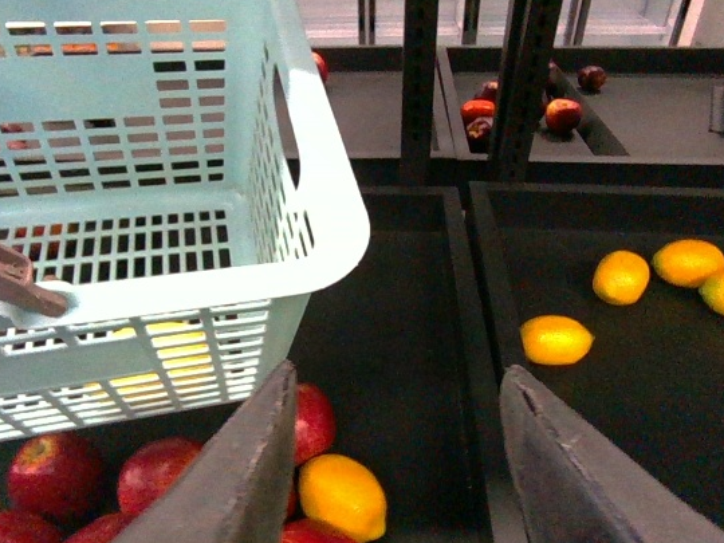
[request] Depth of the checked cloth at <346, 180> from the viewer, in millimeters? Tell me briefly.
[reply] I don't see a checked cloth.
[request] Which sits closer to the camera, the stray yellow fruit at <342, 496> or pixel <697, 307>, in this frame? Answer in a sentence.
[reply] Looking at the stray yellow fruit at <342, 496> and pixel <697, 307>, what sits nearer the lens is the stray yellow fruit at <342, 496>.
